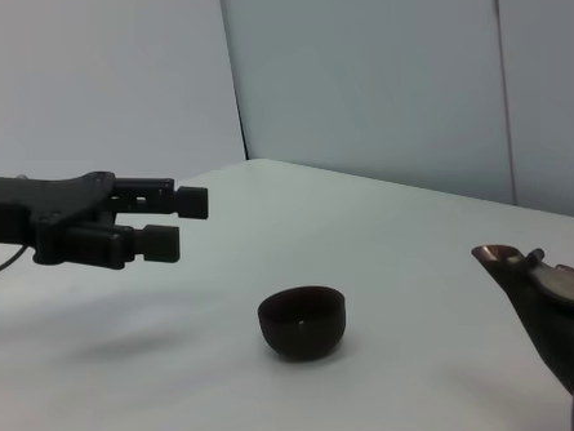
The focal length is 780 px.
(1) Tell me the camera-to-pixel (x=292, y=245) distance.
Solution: 63.6 cm
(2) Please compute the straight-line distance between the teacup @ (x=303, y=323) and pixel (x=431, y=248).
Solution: 18.6 cm
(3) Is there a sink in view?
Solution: no
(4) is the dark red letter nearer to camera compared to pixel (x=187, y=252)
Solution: I can't answer that: there isn't a dark red letter in the photo.
